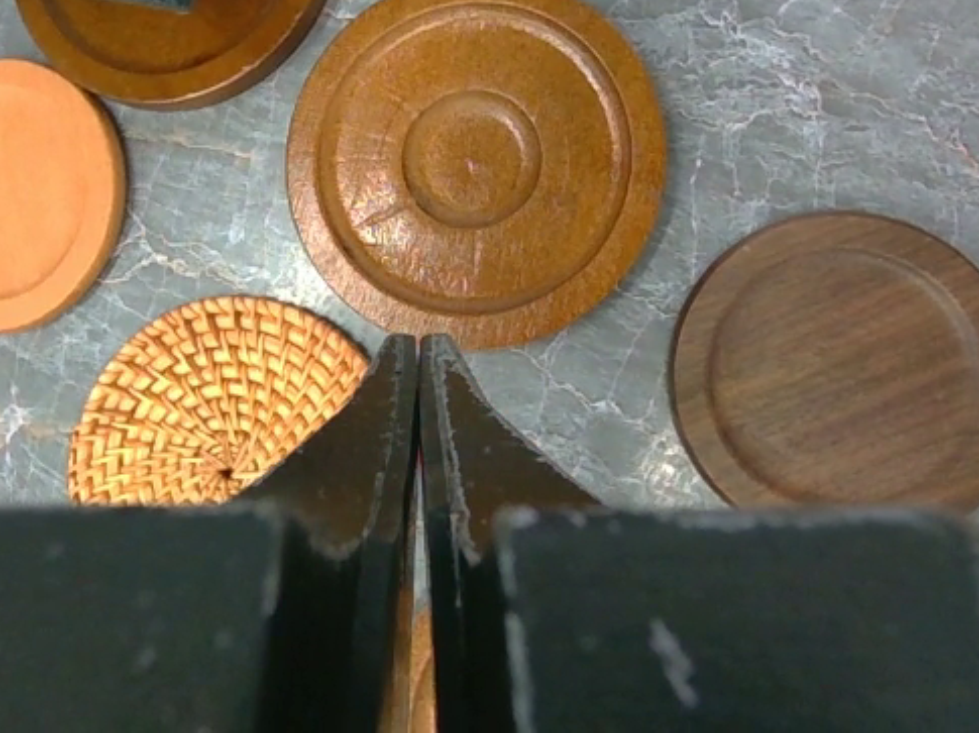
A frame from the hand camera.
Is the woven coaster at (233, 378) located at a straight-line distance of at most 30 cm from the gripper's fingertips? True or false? True.
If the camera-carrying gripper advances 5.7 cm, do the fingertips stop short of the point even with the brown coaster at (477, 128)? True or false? True.
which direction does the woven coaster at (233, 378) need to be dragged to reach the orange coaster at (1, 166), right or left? left
